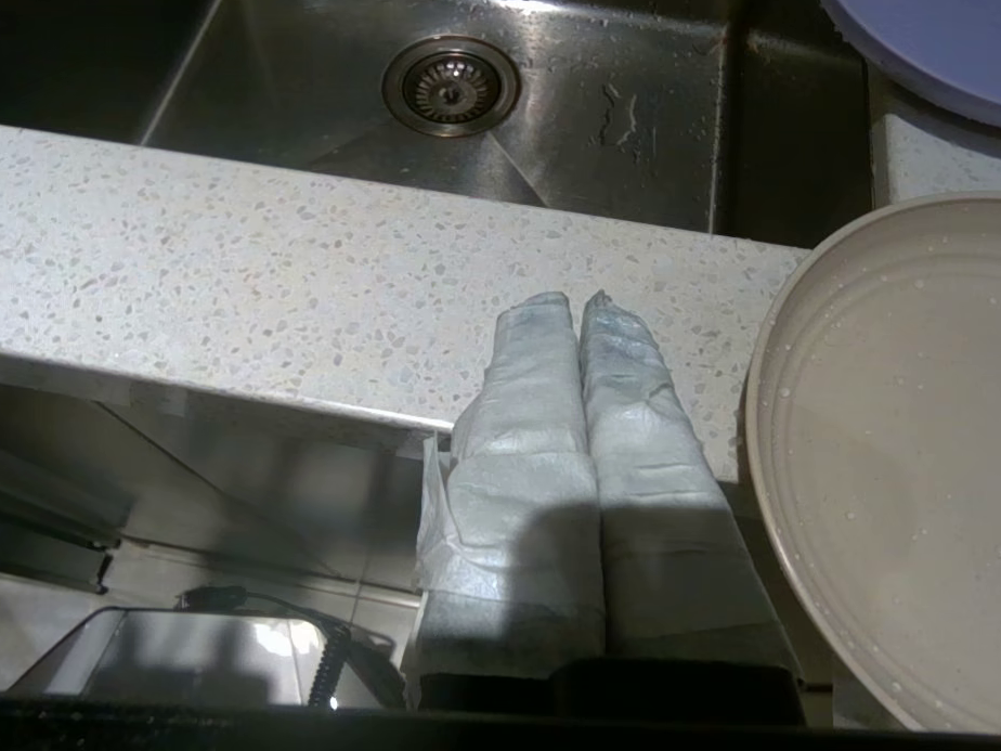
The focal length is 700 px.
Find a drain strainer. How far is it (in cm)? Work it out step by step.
Position in the image: (451, 82)
Edge pixels: (384, 86), (518, 86)
Apparent size = 518 − 384 = 134 px
Real size ≈ 11.8 cm
Distance from the camera = focal length × real size / apparent size = 700 × 11.8 / 134 = 61.6 cm
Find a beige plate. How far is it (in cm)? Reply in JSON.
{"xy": [971, 386], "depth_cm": 26.2}
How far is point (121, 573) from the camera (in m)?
1.049
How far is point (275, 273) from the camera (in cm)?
27.1
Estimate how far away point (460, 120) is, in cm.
59.7
